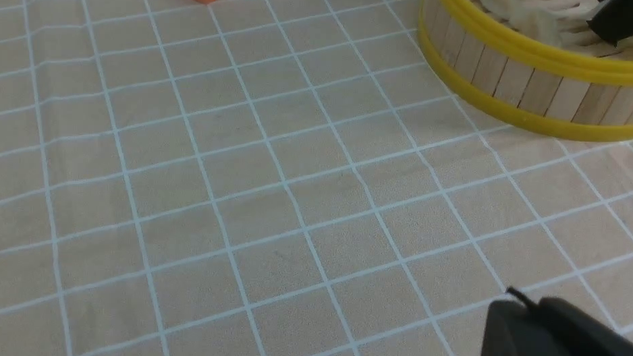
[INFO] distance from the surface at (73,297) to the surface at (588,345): 29.3 cm
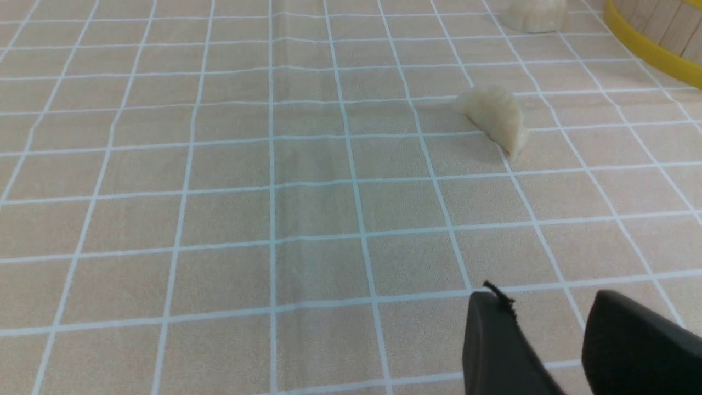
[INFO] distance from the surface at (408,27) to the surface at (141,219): 27.2 cm
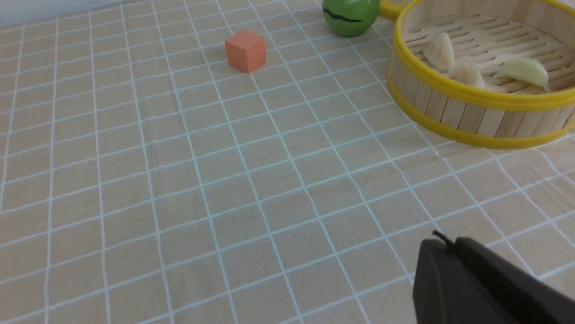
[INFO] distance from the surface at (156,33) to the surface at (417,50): 36.1 cm
